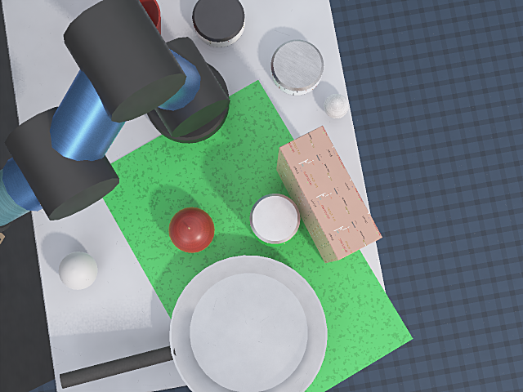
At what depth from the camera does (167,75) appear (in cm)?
83.3

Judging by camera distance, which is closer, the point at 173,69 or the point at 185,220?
the point at 173,69

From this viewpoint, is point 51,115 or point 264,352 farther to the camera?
point 264,352

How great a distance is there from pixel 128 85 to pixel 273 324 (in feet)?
1.64

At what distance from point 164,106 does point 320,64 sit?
29.3 cm

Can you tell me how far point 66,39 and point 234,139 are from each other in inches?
15.75

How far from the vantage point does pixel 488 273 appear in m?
2.05

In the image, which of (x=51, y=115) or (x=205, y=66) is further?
(x=205, y=66)

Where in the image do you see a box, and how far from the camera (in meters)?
(325, 196), 0.979 meters

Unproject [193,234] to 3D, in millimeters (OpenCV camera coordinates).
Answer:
(-103, 59, 1118)

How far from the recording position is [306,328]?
1.16 metres

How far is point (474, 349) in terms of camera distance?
2032 millimetres

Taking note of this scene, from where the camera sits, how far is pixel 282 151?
98.6 cm

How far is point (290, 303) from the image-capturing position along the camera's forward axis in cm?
116.7

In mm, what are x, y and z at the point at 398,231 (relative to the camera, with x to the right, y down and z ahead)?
(383, 99, 2067)

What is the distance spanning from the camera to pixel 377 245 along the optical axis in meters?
2.06

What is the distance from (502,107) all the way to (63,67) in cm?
134.9

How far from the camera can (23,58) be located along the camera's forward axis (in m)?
1.22
